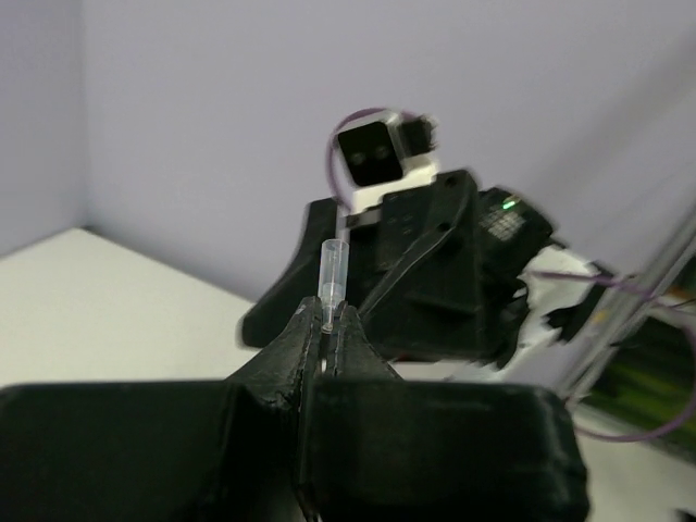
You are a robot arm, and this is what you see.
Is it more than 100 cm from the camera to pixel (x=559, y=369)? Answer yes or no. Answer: no
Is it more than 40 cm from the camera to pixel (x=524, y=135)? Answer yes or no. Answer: yes
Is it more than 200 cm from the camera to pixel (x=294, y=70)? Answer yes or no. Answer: no
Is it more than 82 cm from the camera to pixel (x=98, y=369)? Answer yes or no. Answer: no
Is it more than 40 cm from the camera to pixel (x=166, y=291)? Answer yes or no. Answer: yes
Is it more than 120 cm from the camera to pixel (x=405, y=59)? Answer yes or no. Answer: no
